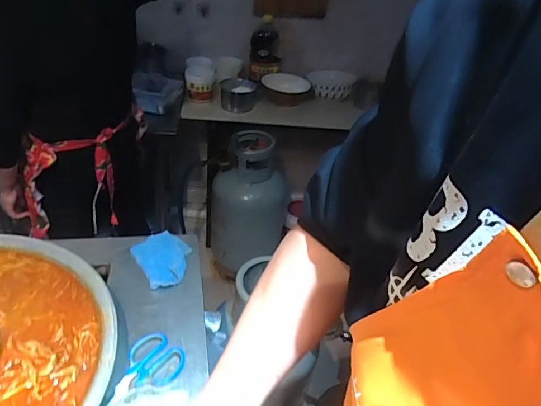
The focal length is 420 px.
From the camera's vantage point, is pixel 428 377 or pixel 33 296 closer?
pixel 428 377

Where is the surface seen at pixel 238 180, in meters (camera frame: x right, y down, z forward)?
(-0.128, -0.089, 1.661)

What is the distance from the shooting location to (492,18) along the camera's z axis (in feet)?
0.739

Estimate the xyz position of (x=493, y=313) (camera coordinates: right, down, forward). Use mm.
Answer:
(118, 58, 232)

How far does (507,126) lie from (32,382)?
28.77 inches

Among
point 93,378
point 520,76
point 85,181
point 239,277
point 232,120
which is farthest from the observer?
point 232,120

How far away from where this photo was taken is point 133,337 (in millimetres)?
770

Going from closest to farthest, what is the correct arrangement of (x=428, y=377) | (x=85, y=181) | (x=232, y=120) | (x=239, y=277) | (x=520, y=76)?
(x=520, y=76), (x=428, y=377), (x=239, y=277), (x=85, y=181), (x=232, y=120)

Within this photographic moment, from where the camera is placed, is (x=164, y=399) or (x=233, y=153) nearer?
(x=164, y=399)

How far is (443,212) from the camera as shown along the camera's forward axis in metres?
0.245

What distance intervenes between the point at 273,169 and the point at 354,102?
51.0cm

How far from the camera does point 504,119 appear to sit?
21.9 centimetres

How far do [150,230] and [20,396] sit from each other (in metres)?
1.519

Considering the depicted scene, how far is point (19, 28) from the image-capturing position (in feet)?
3.964

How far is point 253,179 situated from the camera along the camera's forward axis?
1679mm

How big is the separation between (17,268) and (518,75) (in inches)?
36.29

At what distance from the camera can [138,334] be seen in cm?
77.7

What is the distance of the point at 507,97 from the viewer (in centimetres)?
21.5

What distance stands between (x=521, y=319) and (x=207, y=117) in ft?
5.255

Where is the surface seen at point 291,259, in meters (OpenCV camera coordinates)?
(0.020, 0.057, 0.427)

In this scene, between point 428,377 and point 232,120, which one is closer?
point 428,377

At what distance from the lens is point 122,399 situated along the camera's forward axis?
686 mm

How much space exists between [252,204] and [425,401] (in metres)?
1.472
